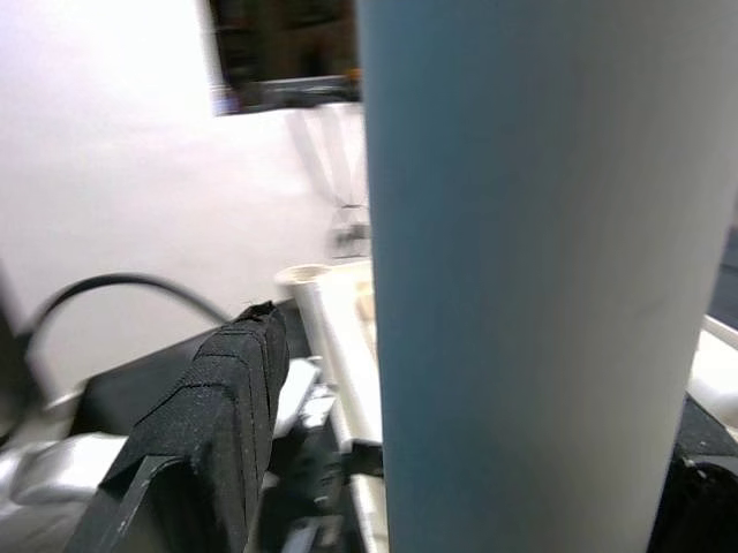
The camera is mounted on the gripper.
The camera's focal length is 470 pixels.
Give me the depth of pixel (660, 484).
2.5 in
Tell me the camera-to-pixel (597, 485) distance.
2.3 in
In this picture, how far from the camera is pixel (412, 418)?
2.5 in
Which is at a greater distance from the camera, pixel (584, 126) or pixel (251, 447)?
pixel (251, 447)
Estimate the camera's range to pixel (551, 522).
2.4 in
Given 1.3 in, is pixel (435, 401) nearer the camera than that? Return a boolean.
false
